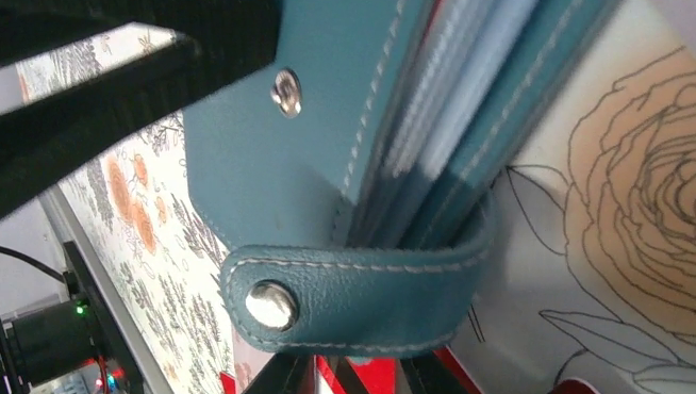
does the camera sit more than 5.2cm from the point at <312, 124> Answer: Yes
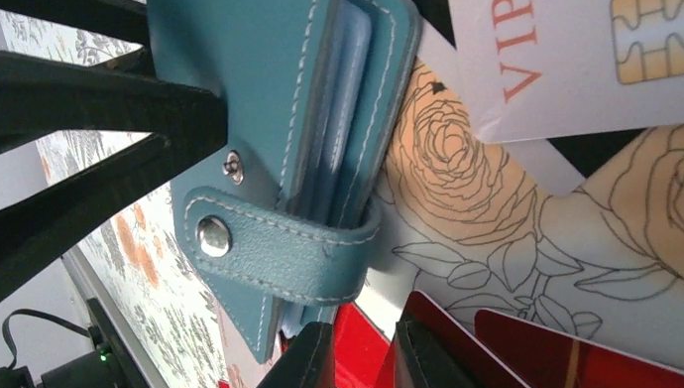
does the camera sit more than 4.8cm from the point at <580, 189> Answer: Yes
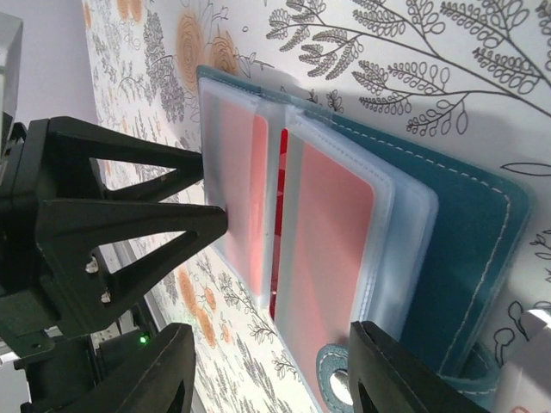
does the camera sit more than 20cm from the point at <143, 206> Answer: No
